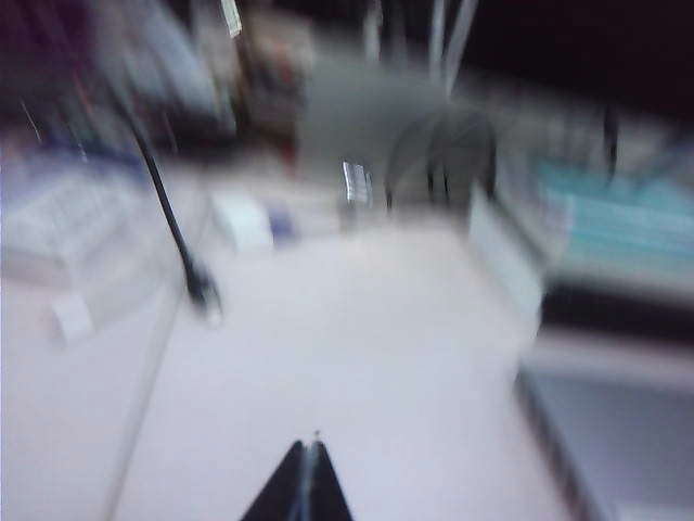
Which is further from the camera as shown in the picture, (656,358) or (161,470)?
(656,358)

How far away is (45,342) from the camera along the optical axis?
310mm

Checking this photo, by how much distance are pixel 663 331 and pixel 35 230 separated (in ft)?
1.85

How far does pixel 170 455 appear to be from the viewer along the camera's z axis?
0.27 metres

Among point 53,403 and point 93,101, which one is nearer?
point 53,403

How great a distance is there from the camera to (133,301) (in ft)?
1.19

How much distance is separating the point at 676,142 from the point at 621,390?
13.17 inches

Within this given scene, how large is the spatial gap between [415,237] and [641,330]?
24.8 cm

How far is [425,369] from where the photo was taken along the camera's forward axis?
377 mm

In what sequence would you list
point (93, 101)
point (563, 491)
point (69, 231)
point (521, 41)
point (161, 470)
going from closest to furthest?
1. point (161, 470)
2. point (563, 491)
3. point (69, 231)
4. point (521, 41)
5. point (93, 101)

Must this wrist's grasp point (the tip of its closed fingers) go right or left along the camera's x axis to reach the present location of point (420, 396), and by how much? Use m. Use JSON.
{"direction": "right", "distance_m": 0.055}

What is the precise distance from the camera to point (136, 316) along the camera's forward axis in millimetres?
350

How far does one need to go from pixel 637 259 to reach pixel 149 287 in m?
0.45

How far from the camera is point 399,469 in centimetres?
29.4

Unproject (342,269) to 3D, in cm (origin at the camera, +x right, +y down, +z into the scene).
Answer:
(-1.4, 0.8, 47.2)

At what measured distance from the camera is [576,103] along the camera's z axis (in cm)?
45.9

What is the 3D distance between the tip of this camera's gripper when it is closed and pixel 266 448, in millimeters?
206

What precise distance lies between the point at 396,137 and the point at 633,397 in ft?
1.30

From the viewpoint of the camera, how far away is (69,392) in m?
0.28

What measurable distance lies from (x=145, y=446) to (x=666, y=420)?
35.6 centimetres

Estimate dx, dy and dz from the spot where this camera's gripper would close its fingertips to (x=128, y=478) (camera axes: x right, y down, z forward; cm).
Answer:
(-10.6, 7.1, 15.5)

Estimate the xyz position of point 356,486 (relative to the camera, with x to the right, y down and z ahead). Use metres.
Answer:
(0.000, 0.126, 0.278)

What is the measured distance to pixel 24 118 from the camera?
1.790 ft

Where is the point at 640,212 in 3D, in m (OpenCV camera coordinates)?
(0.301, -0.053, 0.525)

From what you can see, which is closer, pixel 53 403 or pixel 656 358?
pixel 53 403

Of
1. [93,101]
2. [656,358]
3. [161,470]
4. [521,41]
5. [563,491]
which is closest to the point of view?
[161,470]

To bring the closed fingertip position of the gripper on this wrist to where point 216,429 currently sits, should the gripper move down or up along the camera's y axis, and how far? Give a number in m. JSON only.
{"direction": "down", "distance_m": 0.059}
